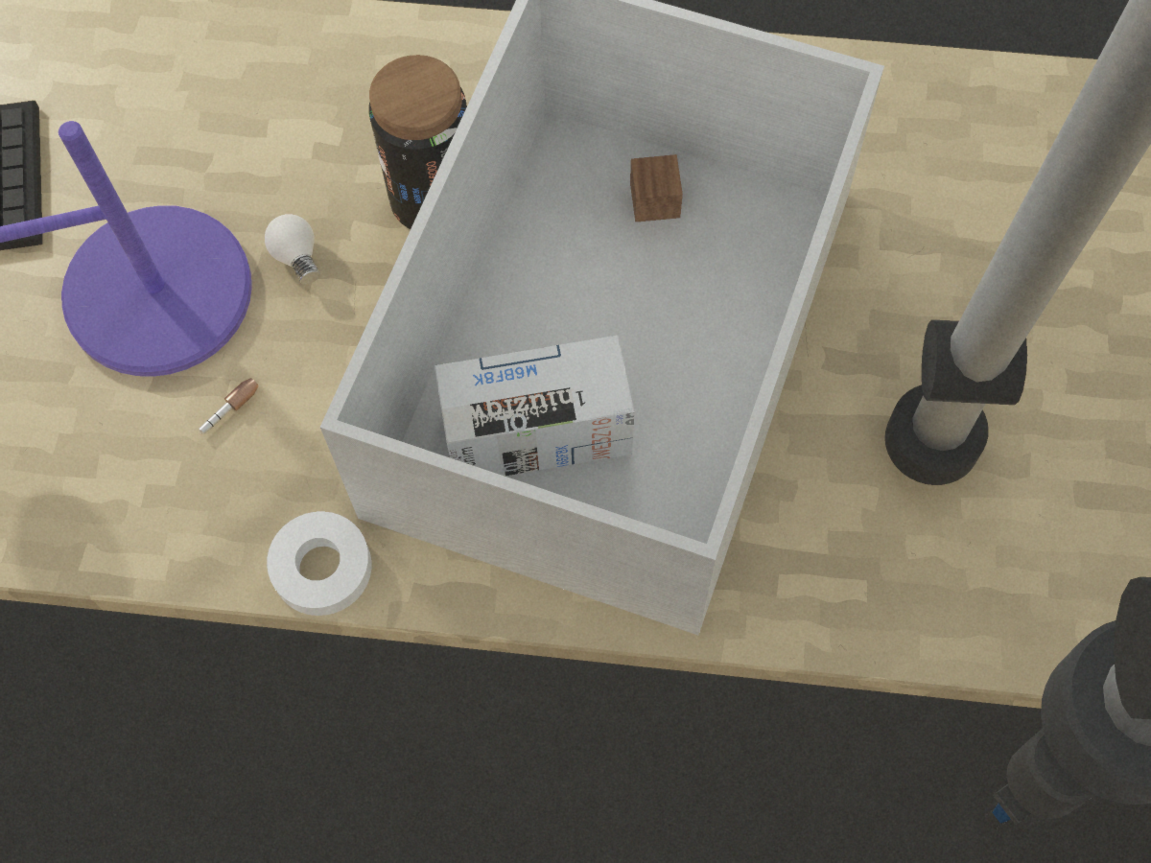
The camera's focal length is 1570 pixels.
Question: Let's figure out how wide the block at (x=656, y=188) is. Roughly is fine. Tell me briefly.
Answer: The estimated width of the block at (x=656, y=188) is 4cm.

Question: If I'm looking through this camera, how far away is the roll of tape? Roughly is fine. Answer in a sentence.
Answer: Measured from the camera, the roll of tape is 111cm away.

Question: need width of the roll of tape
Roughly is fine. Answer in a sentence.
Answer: To grasp the roll of tape, the gripper must open about 7cm.

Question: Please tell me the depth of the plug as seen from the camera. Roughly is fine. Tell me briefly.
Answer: The depth at the plug is 116cm.

